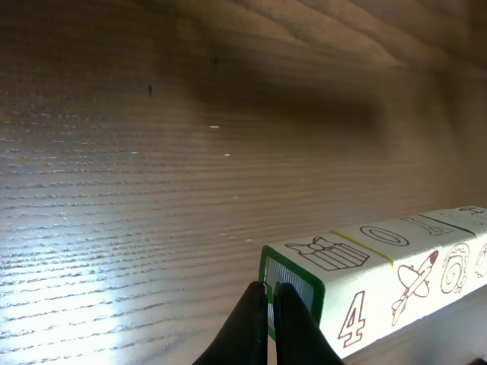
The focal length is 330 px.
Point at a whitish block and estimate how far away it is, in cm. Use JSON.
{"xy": [376, 273], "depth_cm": 10.5}
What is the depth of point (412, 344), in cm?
36.7
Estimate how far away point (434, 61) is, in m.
0.277
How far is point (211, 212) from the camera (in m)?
0.193
